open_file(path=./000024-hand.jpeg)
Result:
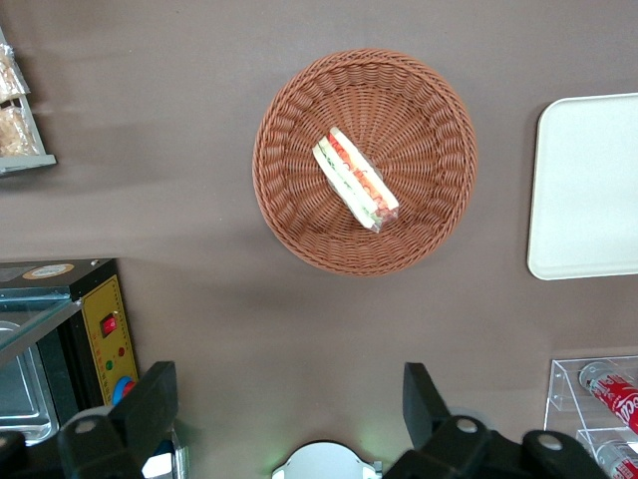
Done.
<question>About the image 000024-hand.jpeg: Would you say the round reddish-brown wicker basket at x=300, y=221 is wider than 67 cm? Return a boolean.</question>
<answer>false</answer>
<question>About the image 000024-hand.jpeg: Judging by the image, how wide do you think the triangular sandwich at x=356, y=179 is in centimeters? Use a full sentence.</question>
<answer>A grasp on the triangular sandwich at x=356, y=179 requires a jaw opening of about 5.3 cm.</answer>
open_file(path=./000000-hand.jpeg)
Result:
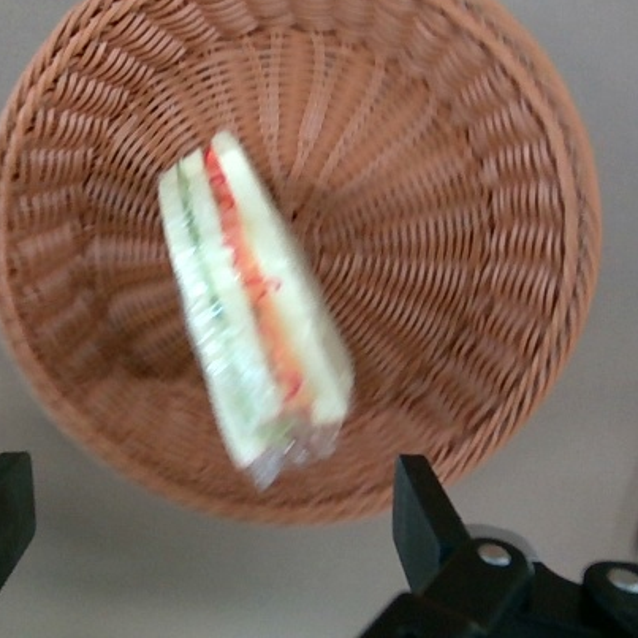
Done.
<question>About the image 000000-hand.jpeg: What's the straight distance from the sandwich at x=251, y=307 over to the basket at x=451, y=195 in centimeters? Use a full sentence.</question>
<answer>The estimated distance from the basket at x=451, y=195 to the sandwich at x=251, y=307 is 13.3 cm.</answer>
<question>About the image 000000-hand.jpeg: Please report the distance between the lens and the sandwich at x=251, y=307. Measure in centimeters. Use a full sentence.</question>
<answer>The distance from the camera to the sandwich at x=251, y=307 is 25.7 cm.</answer>
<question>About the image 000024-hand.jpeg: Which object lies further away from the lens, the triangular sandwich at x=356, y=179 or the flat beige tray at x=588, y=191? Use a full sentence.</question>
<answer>Between the triangular sandwich at x=356, y=179 and the flat beige tray at x=588, y=191, the object deeper in the scene is the flat beige tray.</answer>
